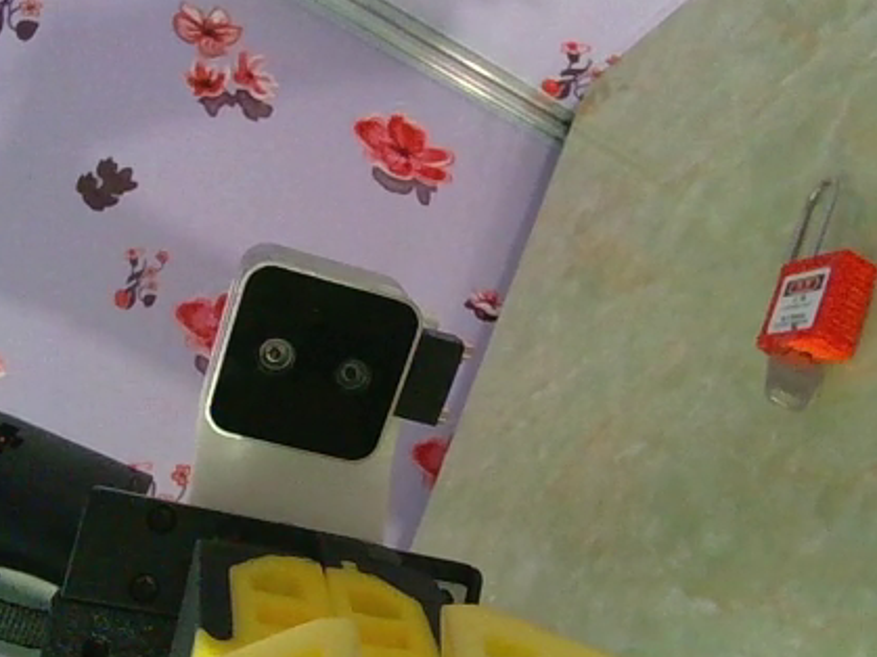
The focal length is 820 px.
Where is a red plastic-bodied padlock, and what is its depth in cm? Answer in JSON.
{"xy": [823, 293], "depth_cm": 35.1}
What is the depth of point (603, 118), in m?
0.77
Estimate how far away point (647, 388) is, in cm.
48.7
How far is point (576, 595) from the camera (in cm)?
45.7
